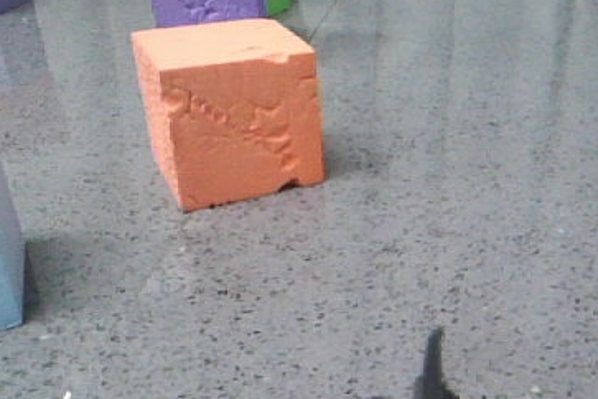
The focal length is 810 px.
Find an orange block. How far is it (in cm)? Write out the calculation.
Pixel: (231, 101)
Edge pixels: (219, 24), (249, 196)
Apparent size = sqrt((249 - 219)**2 + (196 - 24)**2) = 175 px
Physical size ~ 7.6 cm
Distance = focal length * physical size / apparent size = 810 * 7.6 / 175 = 35.2 cm
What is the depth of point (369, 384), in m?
0.237
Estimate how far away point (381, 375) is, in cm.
24.1
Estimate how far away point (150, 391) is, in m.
0.237
